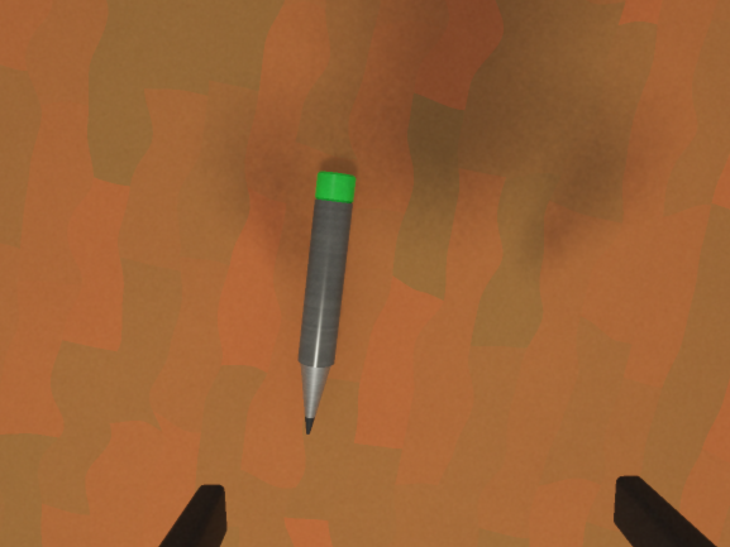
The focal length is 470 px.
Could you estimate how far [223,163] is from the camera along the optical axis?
0.743 ft

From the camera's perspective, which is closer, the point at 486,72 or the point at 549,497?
the point at 486,72

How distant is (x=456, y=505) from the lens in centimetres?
25.1

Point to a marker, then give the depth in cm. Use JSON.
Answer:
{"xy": [324, 284], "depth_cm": 21.6}

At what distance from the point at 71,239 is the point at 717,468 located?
35.2 centimetres

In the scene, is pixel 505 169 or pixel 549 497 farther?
pixel 549 497

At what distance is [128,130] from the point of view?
0.23 m

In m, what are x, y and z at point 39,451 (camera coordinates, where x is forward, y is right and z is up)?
(0.249, -0.171, -0.094)

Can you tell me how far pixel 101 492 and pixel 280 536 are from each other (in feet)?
0.32

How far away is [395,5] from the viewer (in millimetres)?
215

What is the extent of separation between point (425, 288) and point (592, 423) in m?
0.11

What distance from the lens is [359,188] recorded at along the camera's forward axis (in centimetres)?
22.7

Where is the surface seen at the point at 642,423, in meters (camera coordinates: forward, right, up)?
(0.243, 0.144, -0.078)

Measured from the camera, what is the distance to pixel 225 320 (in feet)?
0.78

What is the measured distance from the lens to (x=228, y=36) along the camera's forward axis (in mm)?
218

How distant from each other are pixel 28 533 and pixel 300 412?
163 mm

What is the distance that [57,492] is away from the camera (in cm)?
25.3
